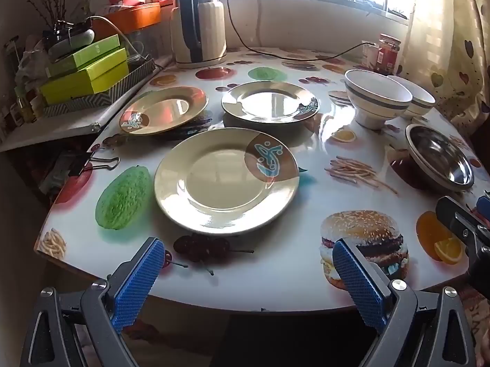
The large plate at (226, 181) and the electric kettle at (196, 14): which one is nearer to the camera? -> The large plate.
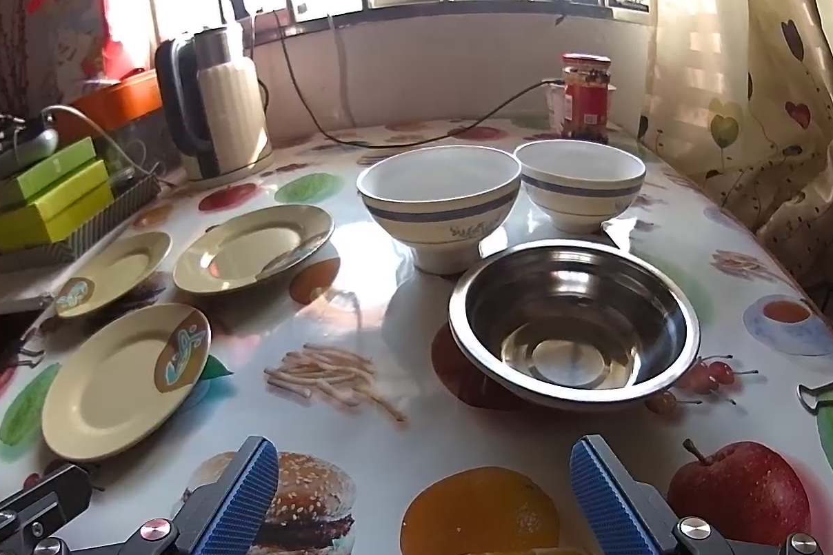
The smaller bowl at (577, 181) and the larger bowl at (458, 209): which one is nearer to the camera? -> The larger bowl.
